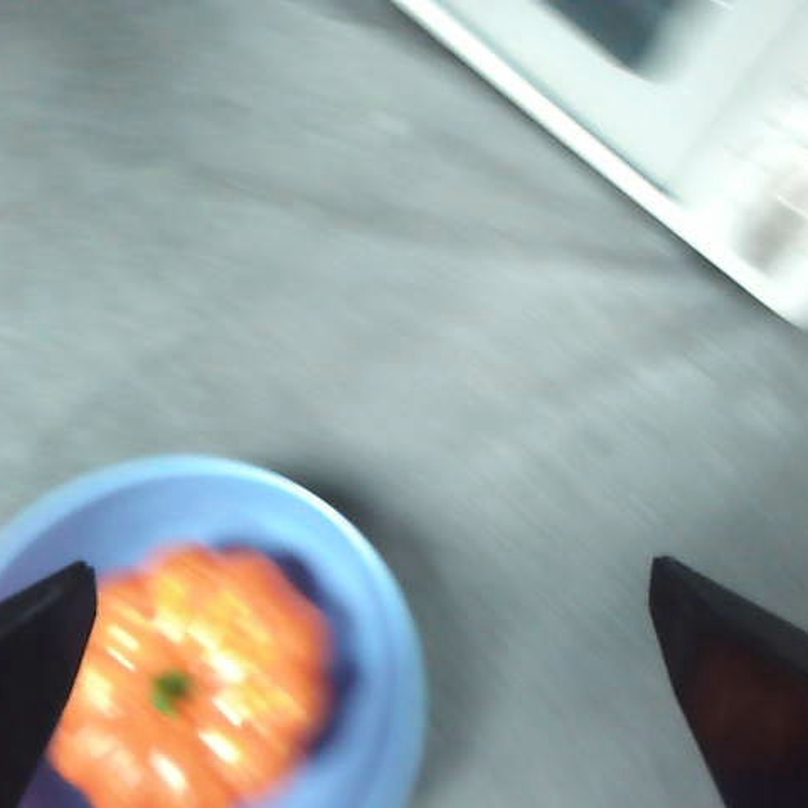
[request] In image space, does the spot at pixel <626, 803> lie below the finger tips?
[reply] Yes
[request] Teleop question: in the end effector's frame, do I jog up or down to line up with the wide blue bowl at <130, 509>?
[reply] Down
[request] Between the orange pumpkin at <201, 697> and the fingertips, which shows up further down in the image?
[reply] The orange pumpkin at <201, 697>
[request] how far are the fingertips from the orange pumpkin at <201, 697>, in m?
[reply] 0.113 m
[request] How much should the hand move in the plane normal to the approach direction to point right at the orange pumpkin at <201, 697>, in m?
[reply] 0.049 m to the left and 0.080 m down
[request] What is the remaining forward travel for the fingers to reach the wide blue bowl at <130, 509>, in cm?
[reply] 11.0 cm
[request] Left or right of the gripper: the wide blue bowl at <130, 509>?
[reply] Left
